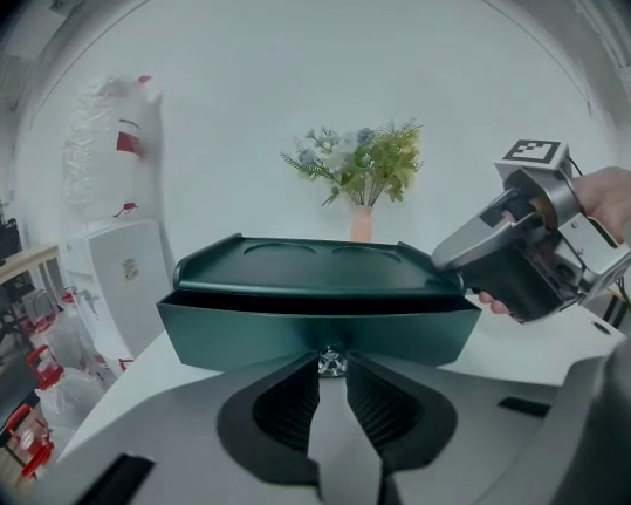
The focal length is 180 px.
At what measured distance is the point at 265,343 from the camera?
117 mm

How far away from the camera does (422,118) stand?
41.9cm

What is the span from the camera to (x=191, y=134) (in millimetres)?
460

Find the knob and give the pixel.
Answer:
(331, 363)

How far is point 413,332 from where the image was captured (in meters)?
0.11

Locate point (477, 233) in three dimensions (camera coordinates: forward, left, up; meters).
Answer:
(0.113, -0.132, 0.018)

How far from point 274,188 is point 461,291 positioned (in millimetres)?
502

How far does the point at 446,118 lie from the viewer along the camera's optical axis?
0.41m

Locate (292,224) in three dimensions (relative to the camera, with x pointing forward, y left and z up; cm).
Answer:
(52.8, 7.0, 8.5)

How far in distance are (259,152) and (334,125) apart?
0.23m

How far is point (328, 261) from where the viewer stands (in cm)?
17.7

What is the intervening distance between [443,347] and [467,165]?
0.64 metres

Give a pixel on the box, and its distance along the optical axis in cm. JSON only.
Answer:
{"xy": [311, 265], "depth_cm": 16.4}

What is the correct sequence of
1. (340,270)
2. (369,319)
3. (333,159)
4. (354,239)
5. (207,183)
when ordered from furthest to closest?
(207,183), (354,239), (333,159), (340,270), (369,319)

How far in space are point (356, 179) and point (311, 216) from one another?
0.18 meters

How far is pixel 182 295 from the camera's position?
131 mm

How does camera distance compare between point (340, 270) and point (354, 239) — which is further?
point (354, 239)

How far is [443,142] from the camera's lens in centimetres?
43.2

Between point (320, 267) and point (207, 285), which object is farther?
point (320, 267)

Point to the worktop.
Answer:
(137, 377)
